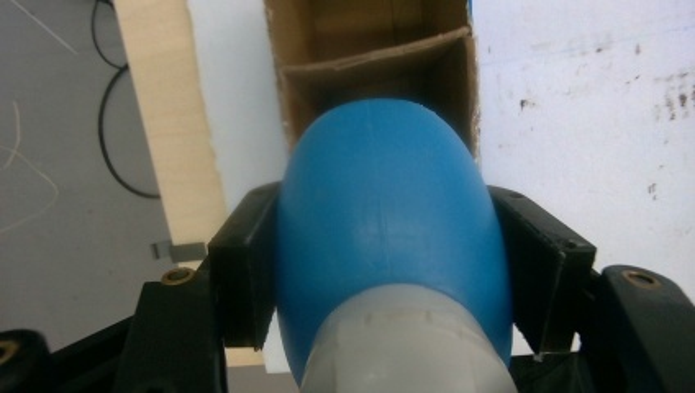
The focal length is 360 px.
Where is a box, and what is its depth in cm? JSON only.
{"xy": [336, 46], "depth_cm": 32.6}
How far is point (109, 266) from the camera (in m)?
1.17
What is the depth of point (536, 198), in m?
0.34
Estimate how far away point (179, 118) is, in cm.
37.7
